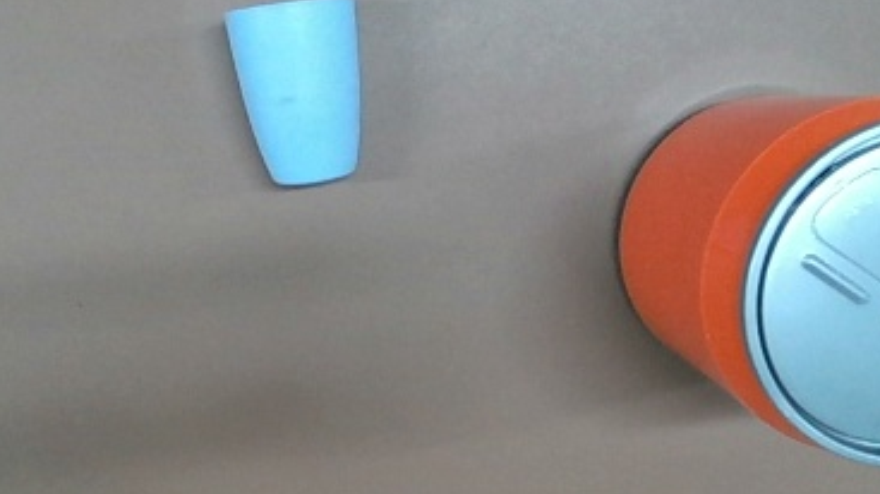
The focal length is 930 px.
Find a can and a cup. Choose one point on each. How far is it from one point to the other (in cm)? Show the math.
Can: at (878, 267), depth ~ 41.7 cm
Cup: at (291, 46), depth ~ 52.1 cm
Offset in the image plane ~ 30.3 cm
Depth offset = 52.1 - 41.7 = 10.4 cm
Total distance = sqrt(offset in the image plane**2 + depth offset**2) = sqrt(30.3**2 + 10.4**2) = 32.0 cm
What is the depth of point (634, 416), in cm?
64.1
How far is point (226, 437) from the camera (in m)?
0.65
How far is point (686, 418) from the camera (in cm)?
64.0
